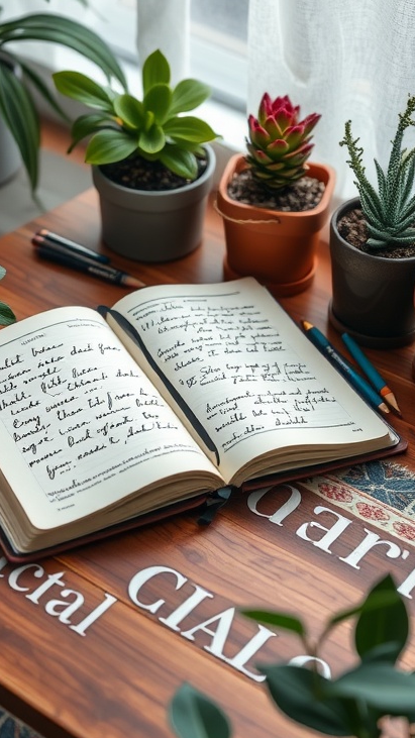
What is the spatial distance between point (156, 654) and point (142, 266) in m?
0.55

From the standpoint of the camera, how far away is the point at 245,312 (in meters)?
1.15

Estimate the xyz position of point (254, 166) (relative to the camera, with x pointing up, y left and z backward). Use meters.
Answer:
(0.23, -0.05, -1.14)

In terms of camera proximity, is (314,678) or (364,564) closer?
(314,678)

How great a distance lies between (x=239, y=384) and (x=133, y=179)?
315mm

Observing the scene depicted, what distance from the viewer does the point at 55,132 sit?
158 cm

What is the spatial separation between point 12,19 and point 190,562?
3.10ft

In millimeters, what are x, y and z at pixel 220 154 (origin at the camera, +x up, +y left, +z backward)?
(311, -19, -1432)

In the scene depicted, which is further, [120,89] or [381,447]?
[120,89]

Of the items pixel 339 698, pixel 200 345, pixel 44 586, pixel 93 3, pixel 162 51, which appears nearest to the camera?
pixel 339 698

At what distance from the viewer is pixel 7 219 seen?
1399 mm

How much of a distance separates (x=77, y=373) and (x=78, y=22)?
2.06ft

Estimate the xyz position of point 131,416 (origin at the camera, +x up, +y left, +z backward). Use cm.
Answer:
(-5, 7, -98)

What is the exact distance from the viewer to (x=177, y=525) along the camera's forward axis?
0.96m

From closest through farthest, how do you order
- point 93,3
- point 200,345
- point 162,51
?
point 200,345
point 162,51
point 93,3

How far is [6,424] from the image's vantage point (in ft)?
3.24

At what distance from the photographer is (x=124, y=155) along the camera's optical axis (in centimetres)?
114

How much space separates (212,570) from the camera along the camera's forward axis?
3.01 feet

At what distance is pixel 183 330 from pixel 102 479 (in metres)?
0.23

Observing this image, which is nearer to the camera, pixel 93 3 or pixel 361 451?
pixel 361 451

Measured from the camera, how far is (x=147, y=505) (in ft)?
3.07

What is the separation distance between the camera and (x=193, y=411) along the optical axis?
3.36 ft

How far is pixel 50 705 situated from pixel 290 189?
25.6 inches
